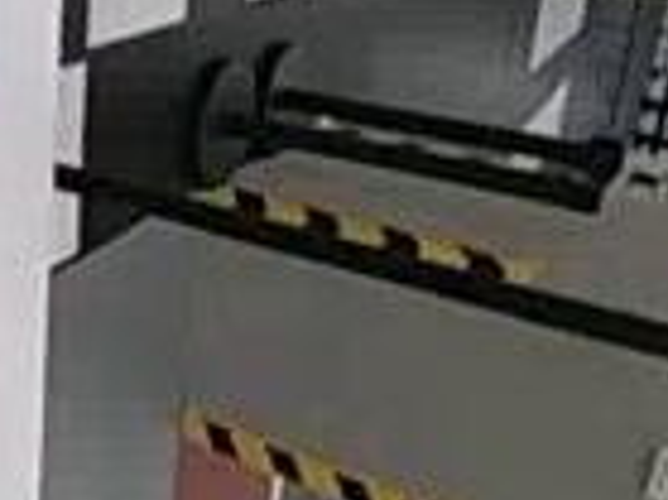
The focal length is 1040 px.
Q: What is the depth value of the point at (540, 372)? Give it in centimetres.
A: 247 centimetres.
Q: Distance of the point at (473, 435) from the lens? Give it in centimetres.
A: 256 centimetres.
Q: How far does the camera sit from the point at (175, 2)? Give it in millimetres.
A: 2242 millimetres.
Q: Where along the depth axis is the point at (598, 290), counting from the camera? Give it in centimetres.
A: 241 centimetres.
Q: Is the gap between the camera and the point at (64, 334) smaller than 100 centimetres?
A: No.
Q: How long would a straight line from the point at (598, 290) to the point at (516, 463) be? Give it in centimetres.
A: 44 centimetres.
